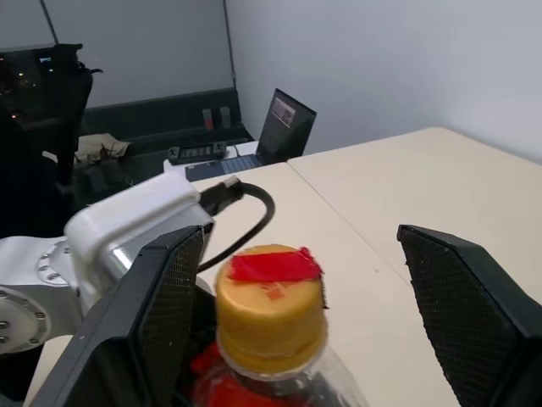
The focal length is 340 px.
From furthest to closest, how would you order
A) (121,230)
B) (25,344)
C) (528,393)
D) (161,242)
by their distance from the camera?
(25,344)
(121,230)
(161,242)
(528,393)

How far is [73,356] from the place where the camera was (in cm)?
5.5

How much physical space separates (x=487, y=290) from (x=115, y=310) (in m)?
0.072

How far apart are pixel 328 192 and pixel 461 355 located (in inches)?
20.20

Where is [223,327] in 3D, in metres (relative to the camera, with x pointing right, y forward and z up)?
(-0.013, 0.090, -0.033)

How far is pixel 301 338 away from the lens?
8.7cm

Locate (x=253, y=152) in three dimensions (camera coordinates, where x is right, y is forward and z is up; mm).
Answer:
(-51, 1067, 174)

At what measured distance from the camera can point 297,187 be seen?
1.978ft

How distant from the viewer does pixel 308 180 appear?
62.8cm

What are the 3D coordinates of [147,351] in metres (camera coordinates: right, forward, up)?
(-0.023, 0.061, -0.027)

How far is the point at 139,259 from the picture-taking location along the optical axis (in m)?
0.074

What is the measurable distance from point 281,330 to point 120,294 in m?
0.040

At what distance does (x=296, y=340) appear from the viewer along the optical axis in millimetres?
86

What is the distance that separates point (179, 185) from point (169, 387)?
0.221 feet

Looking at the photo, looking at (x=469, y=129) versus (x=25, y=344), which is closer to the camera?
(x=25, y=344)

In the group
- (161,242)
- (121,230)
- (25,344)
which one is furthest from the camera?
(25,344)

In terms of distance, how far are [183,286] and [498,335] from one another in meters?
0.067

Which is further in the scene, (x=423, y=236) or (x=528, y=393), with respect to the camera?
(x=423, y=236)

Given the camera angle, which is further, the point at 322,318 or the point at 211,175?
the point at 211,175

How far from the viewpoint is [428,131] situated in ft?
2.588

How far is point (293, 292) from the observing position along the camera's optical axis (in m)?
0.087

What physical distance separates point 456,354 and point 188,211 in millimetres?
93

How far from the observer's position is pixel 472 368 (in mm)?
68
